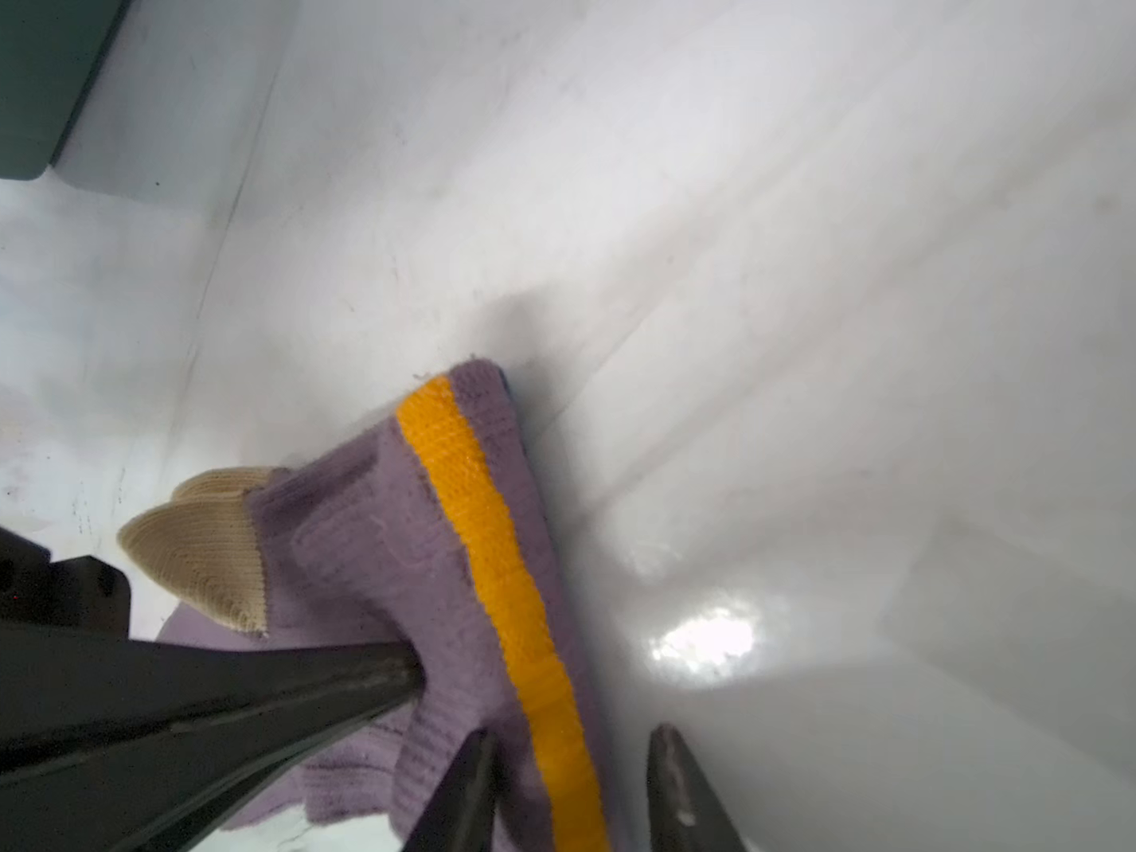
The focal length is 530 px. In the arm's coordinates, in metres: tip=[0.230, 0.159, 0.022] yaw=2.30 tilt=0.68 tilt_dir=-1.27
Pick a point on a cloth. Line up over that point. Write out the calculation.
Cloth: at (451, 559)
Spot straight below the gripper: (560, 757)
Error right in the picture ≈ -0.017 m
Error up in the picture ≈ 0.034 m
Picture right, in the arm's axes = (cos(yaw), sin(yaw)) = (cos(2.30), sin(2.30)) = (-0.666, 0.746)
Picture up, in the arm's axes = (-sin(yaw), cos(yaw)) = (-0.746, -0.666)
Move = error right · picture right + error up · picture up = -0.017 · (-0.666, 0.746) + 0.034 · (-0.746, -0.666) = (-0.014, -0.035) m
New position = tip + move = (0.230, 0.159) + (-0.014, -0.035) = (0.216, 0.124) m
Distance to move = √((-0.014)² + (-0.035)²) = 0.038 m
Lined up before moving (within 0.02 m)? 0.038 ≥ 0.02, so no
